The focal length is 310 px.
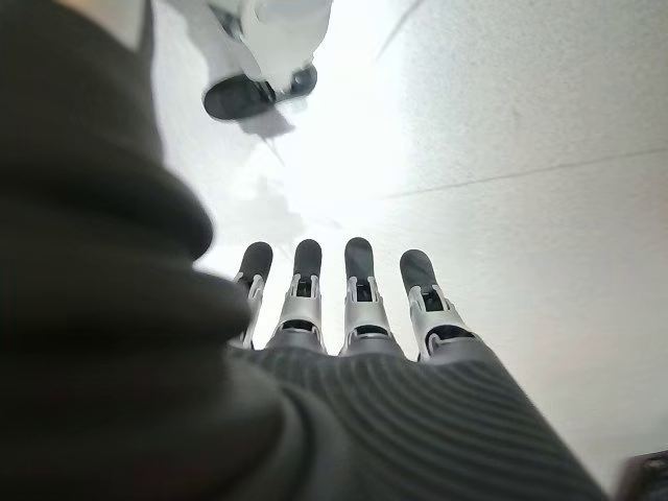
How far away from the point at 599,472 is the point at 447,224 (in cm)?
80.2

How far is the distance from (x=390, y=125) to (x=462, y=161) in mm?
134

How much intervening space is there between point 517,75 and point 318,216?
1.220 feet

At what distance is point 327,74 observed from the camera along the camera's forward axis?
485 mm

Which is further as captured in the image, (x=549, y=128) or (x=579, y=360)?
(x=579, y=360)

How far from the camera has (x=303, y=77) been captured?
1.546 ft

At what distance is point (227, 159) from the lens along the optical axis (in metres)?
0.535

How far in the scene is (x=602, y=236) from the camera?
0.542m

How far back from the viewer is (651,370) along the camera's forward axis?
0.634 m

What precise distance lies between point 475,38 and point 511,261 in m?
0.375

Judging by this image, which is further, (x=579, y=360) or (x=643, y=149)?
(x=579, y=360)

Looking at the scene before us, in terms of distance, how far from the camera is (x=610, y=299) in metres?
0.583

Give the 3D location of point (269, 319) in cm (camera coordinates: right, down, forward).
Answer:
(-8.1, 14.0, 65.5)

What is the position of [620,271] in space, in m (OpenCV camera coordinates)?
(0.573, 0.034, 0.562)

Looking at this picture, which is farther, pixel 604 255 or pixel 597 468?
pixel 597 468

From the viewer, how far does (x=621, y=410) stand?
0.680m

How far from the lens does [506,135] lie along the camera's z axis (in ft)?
1.631

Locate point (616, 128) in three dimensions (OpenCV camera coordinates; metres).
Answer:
(0.487, -0.197, 0.481)

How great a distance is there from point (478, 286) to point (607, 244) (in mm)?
226

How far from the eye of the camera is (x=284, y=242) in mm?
588

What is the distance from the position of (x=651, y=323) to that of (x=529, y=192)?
392 mm
